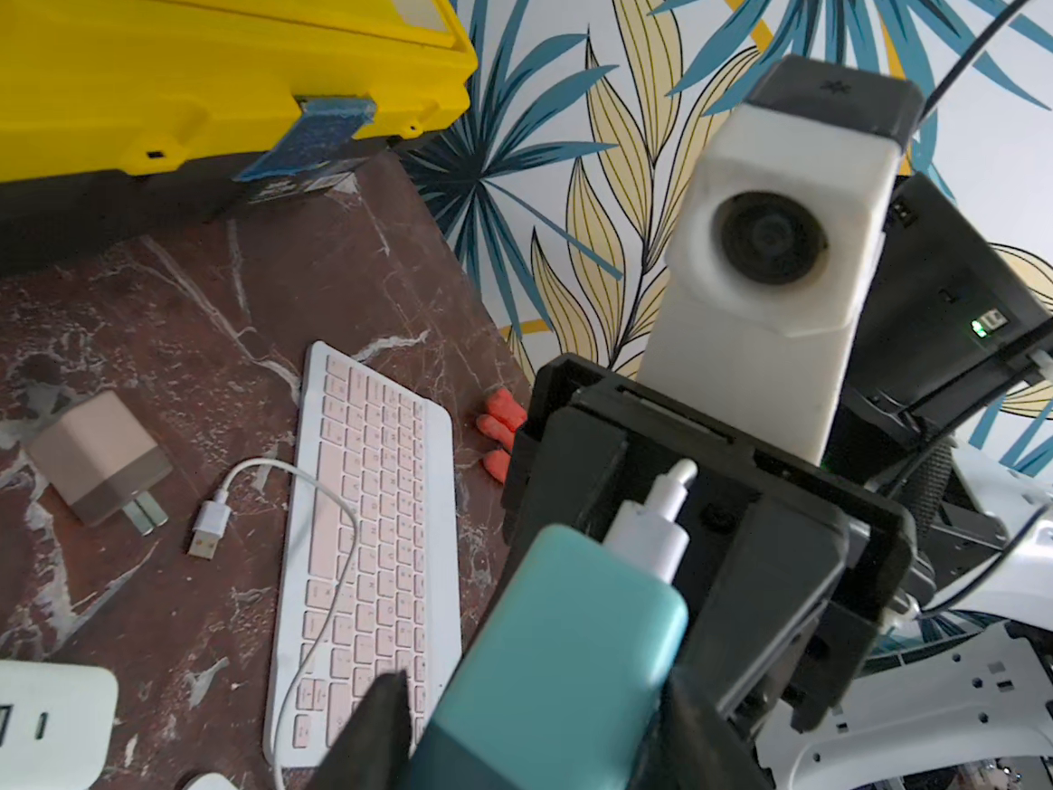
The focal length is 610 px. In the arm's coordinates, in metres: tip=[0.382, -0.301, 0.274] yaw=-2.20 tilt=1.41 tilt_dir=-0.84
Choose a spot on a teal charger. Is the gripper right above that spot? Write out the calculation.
Teal charger: pixel (517, 775)
Where the gripper would land: (530, 693)
Gap right in the image ≈ -0.011 m
Gap up in the image ≈ -0.013 m
Image right, in the arm's axes = (cos(yaw), sin(yaw)) = (cos(-2.20), sin(-2.20)) = (-0.589, -0.808)
Image up, in the arm's axes = (-sin(yaw), cos(yaw)) = (0.808, -0.589)
Move = gap right · image right + gap up · image up = -0.011 · (-0.589, -0.808) + (-0.013) · (0.808, -0.589) = (-0.004, 0.017) m
Target = tip + move = (0.382, -0.301) + (-0.004, 0.017) = (0.378, -0.284) m
Length of the move = √((-0.004)² + 0.017²) = 0.017 m
Lined up (within 0.02 m)? 0.017 < 0.02, so yes
